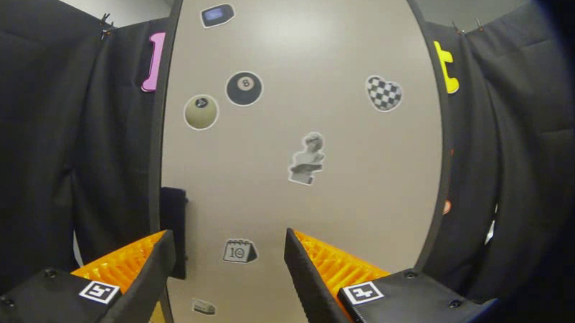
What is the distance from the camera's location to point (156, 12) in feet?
5.80

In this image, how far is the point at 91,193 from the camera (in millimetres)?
682

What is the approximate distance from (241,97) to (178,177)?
0.14 metres

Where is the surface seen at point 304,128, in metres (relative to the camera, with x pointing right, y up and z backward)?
(0.020, 0.042, -0.259)

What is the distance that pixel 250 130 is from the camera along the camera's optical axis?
0.26 meters

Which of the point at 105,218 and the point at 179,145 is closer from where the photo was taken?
the point at 179,145

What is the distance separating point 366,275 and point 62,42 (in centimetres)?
149.8

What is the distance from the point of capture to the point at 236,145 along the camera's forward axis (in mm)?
261

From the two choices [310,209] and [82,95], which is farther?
[82,95]

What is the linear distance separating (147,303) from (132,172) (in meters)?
0.88

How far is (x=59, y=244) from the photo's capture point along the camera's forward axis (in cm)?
59.4

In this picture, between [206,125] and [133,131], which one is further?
[133,131]

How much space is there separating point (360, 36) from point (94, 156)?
1007 millimetres

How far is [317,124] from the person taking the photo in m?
0.26

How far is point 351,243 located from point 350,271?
0.589 feet

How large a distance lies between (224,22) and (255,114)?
16.2 centimetres

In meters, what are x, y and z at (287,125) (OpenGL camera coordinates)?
(0.001, 0.046, -0.259)

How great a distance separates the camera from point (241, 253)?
10.47 inches

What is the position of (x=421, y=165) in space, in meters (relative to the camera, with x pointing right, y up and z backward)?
(0.173, -0.011, -0.257)

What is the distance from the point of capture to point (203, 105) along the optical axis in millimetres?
258

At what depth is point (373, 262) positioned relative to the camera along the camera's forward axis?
0.867 feet
